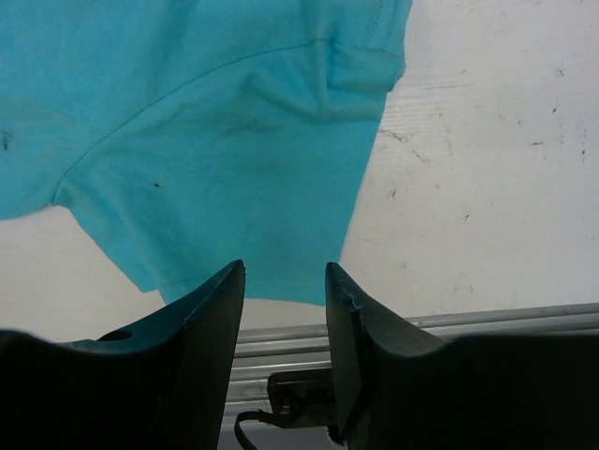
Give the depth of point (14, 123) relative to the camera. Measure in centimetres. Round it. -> 19 centimetres.
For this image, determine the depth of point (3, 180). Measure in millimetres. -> 206 millimetres.
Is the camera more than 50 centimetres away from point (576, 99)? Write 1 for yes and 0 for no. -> 0
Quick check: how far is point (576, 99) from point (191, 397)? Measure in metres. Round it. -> 0.23 metres.
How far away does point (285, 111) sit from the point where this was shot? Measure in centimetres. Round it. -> 19 centimetres.
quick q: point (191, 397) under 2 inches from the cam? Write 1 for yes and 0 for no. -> 0
